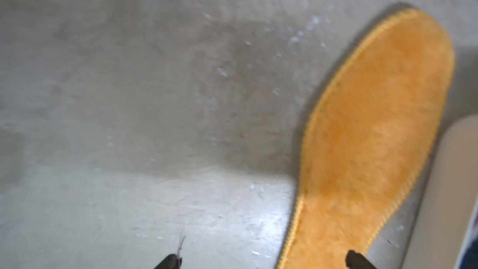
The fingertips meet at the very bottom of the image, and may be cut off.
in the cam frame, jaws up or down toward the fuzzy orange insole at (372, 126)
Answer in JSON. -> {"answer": "up"}
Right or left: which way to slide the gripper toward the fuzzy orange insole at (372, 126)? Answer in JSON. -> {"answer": "right"}
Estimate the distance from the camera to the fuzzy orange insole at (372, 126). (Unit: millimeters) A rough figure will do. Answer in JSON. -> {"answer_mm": 125}
